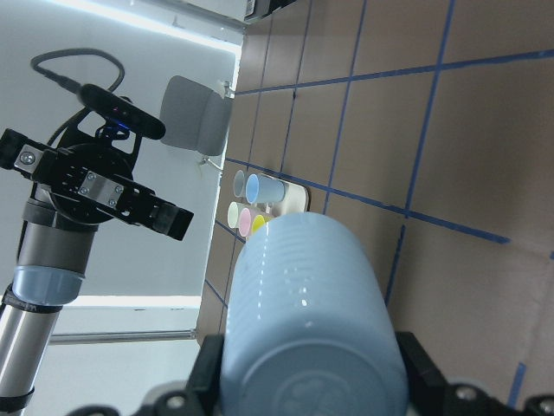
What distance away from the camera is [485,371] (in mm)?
525

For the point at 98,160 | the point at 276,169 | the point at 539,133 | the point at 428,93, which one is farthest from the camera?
the point at 276,169

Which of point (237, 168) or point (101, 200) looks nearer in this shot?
point (101, 200)

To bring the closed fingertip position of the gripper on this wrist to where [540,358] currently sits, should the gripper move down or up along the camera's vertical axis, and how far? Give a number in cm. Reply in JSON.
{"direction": "down", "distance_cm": 11.8}

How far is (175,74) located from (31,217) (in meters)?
1.45

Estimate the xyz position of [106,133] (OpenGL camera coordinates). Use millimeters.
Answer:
(-164, 71, -384)

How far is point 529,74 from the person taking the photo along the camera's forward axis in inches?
20.26

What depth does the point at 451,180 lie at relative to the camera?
23.82 inches

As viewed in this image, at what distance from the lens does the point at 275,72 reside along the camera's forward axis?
1200 millimetres

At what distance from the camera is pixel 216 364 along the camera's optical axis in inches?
5.21

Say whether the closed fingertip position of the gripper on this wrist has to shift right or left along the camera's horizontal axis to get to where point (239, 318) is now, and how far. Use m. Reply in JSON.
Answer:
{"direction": "left", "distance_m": 0.025}

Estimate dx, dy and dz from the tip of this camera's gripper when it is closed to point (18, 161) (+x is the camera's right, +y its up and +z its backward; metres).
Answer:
(-0.198, 0.091, -0.127)

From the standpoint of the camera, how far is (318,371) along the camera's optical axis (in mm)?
113

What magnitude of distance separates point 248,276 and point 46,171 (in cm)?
22.7

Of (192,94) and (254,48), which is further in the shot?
(192,94)

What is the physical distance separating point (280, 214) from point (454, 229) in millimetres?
542

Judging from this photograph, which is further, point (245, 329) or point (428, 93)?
point (428, 93)

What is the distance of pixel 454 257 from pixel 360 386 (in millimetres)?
525

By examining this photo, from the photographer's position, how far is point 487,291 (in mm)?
534

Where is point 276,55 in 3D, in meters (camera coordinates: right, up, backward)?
(-0.007, 0.456, -1.207)

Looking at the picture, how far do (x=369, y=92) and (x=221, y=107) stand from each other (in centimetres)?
117.1

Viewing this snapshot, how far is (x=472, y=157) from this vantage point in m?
0.58

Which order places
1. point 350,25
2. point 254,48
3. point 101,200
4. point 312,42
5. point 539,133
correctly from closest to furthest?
point 101,200
point 539,133
point 350,25
point 312,42
point 254,48

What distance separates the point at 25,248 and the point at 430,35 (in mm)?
671

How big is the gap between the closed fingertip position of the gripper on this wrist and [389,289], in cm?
56.9

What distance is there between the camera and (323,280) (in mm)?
131

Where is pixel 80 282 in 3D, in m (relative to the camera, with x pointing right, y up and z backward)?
(-0.233, -0.087, -0.474)
